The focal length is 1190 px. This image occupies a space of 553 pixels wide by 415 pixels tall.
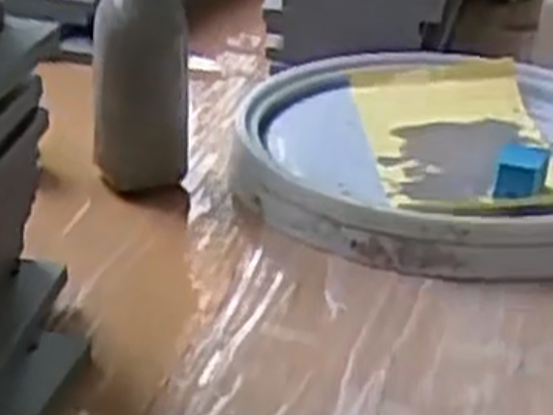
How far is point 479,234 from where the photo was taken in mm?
735

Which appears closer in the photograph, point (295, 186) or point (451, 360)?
point (451, 360)

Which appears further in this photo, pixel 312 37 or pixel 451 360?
pixel 312 37

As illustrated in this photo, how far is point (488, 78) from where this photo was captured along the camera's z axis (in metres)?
1.001

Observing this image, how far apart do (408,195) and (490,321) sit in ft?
0.373

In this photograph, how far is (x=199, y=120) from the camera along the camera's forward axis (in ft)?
3.786

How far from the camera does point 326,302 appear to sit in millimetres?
699

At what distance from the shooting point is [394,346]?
0.676 m

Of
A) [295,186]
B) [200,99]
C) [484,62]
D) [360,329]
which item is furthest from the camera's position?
[200,99]

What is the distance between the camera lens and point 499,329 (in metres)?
0.694

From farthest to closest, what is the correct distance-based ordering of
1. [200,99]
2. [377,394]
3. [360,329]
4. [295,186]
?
1. [200,99]
2. [295,186]
3. [360,329]
4. [377,394]

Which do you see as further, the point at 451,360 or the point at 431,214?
the point at 431,214

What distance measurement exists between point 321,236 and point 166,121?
14.9 cm

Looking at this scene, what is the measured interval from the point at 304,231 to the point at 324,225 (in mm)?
20

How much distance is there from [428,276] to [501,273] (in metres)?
0.044

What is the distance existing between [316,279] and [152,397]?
167 mm

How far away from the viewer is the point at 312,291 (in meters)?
0.719

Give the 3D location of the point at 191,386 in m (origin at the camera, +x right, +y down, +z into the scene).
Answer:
(-0.044, 0.094, 0.618)

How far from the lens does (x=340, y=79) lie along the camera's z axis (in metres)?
0.983

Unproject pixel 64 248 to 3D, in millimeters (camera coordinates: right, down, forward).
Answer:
(-143, 28, 794)

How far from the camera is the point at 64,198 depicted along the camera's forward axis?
813 mm

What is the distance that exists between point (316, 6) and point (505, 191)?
0.980ft

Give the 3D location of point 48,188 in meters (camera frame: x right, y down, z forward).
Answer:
(-0.159, -0.014, 0.821)
